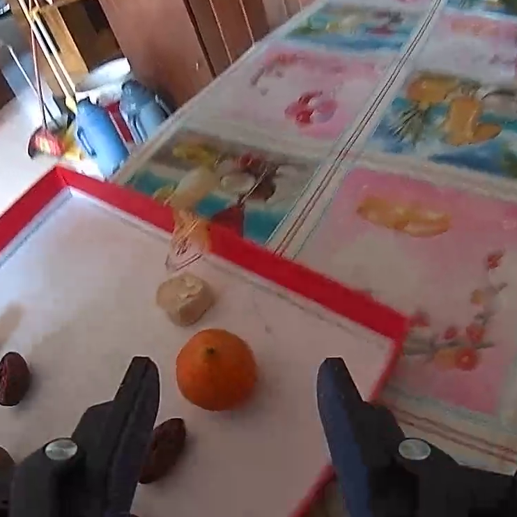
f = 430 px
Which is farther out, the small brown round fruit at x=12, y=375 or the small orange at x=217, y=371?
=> That would be the small brown round fruit.
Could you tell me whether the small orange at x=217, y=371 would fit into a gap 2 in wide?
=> Yes
